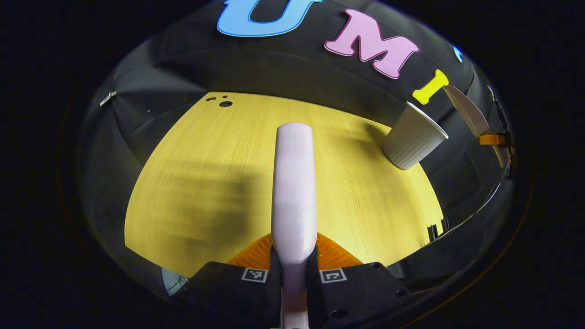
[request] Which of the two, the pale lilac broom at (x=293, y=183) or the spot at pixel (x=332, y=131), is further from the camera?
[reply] the spot at pixel (x=332, y=131)
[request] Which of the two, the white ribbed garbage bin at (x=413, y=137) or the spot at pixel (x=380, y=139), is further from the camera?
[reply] the spot at pixel (x=380, y=139)
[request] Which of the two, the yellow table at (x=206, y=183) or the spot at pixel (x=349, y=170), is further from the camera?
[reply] the spot at pixel (x=349, y=170)
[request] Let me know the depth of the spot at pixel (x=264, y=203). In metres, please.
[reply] 0.260 metres
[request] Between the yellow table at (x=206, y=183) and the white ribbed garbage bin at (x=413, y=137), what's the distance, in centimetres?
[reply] 57.0 centimetres
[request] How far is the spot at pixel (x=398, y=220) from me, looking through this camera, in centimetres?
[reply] 29.1 centimetres
